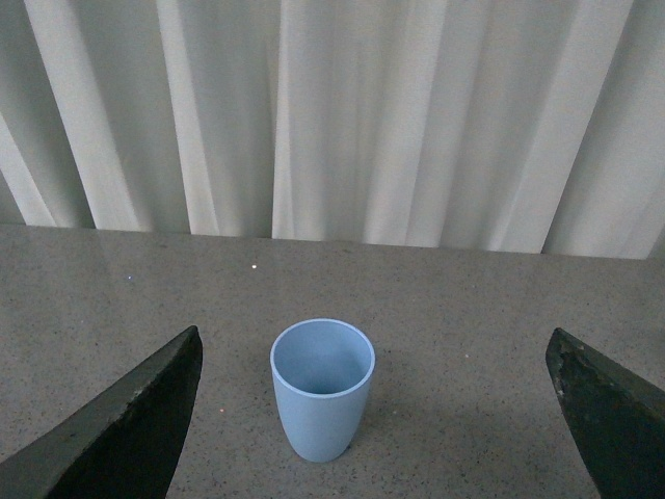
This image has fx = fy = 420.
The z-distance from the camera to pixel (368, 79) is 551 mm.
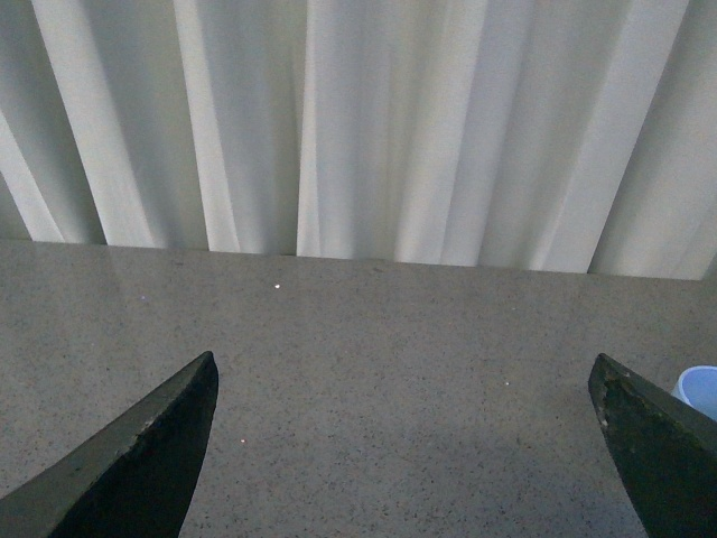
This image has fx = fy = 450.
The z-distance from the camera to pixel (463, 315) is 563 mm.
